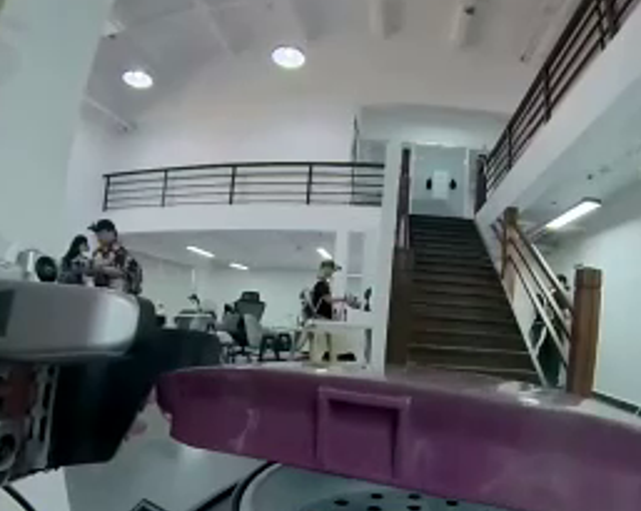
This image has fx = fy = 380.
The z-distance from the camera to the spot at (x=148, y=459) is 191cm.
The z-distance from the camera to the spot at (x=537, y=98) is 387cm.
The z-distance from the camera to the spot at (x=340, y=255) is 661cm.
